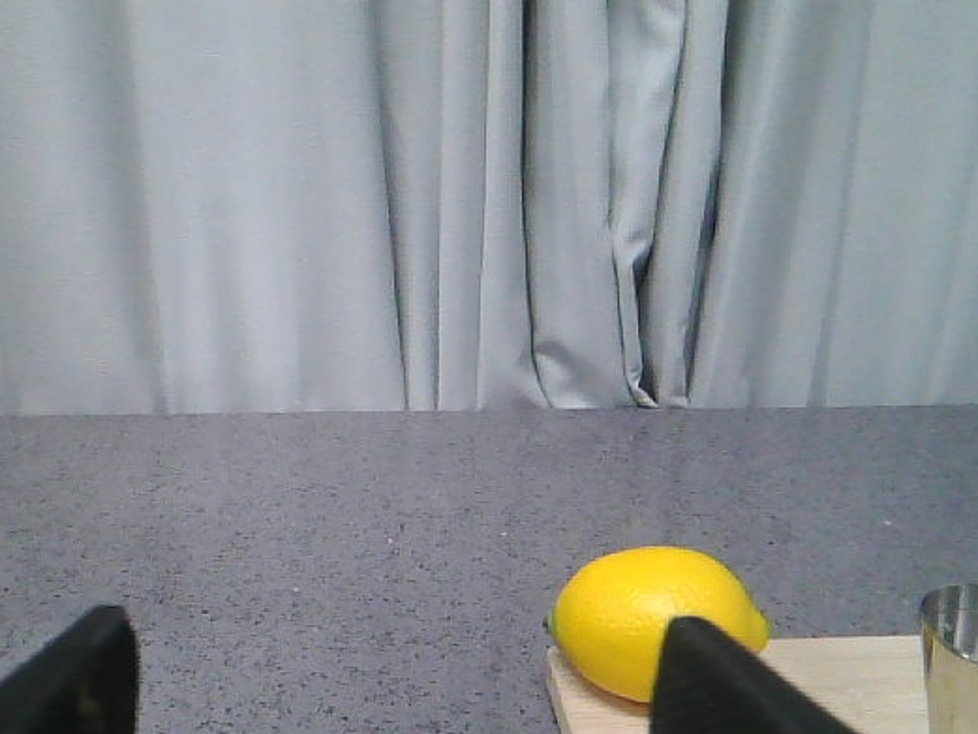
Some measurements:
- In image pixel coordinates, with x growing rightward, does the yellow lemon have a larger x value than the jigger?
a: no
b: yes
- a: no
- To shift a digital zoom from framing the jigger to framing the yellow lemon, which horizontal direction must the view pan in the image, right or left?
a: right
b: left
- b: left
